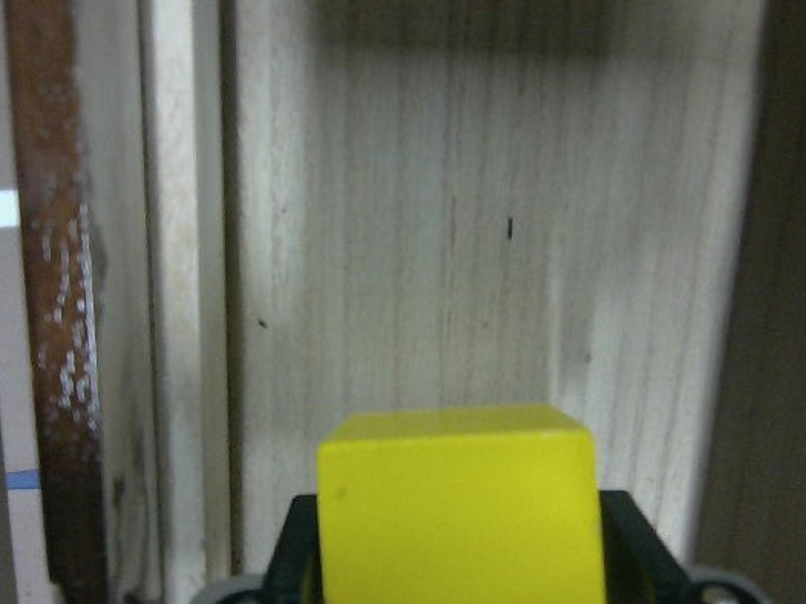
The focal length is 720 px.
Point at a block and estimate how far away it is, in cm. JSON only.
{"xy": [458, 515], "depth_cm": 12.6}
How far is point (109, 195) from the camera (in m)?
0.109
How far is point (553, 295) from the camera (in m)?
0.187
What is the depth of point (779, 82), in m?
0.181
